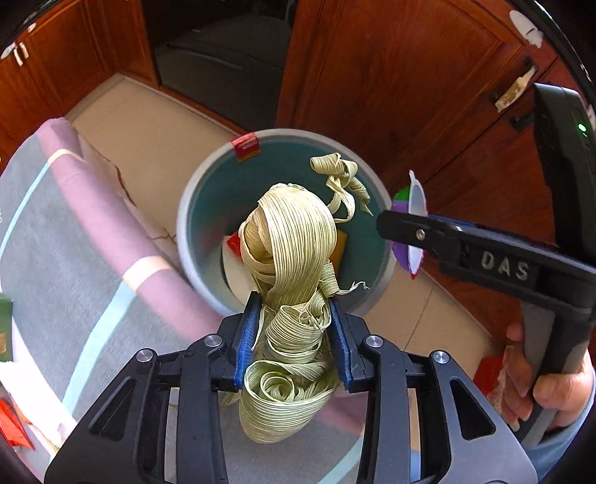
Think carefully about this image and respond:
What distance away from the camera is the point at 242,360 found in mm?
71

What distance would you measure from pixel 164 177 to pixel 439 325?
110.2 cm

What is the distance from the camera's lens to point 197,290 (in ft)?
0.605

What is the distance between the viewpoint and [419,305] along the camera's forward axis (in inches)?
26.87

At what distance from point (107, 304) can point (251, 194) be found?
0.262 meters

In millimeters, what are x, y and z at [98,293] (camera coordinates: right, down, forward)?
(-143, 38, 122)

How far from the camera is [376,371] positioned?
0.063 meters

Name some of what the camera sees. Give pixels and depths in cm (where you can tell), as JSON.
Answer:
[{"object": "teal bin", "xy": [194, 186], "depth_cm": 21.5}, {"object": "striped cloth", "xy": [75, 261]}, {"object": "lid", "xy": [415, 194], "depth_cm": 14.3}]

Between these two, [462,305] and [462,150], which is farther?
[462,305]

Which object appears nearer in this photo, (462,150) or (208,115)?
(462,150)

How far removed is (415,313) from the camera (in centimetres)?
67.2

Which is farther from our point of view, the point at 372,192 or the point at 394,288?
the point at 394,288

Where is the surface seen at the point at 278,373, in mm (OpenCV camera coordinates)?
(-6, 58, 89)

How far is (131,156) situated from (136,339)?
33.08 inches

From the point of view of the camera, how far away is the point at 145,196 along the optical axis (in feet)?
2.109

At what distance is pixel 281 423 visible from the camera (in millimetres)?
78

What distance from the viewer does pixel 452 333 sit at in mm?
673

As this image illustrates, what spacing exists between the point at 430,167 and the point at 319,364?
0.422 metres
